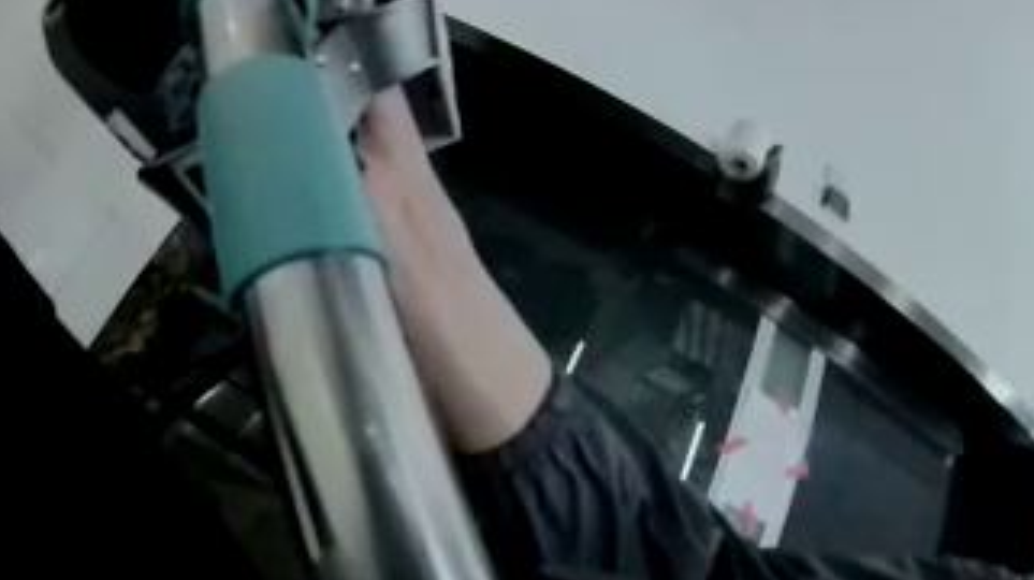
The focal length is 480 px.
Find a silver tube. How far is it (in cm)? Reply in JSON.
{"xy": [388, 520], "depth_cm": 7.8}
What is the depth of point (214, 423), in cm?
87.1
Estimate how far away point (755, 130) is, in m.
0.879
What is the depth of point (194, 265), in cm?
90.5
